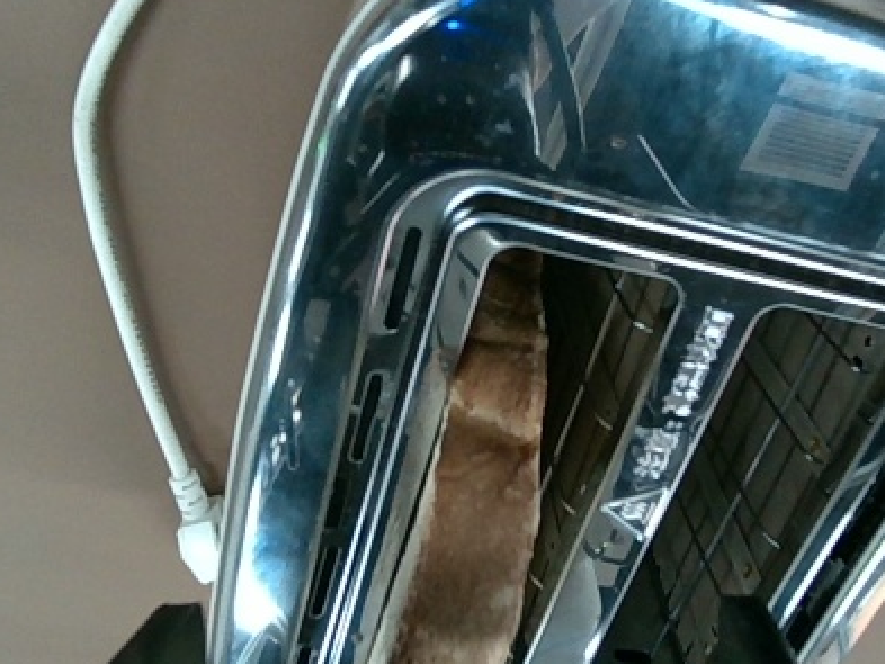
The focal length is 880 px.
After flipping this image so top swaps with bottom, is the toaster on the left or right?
right
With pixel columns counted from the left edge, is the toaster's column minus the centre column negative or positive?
positive
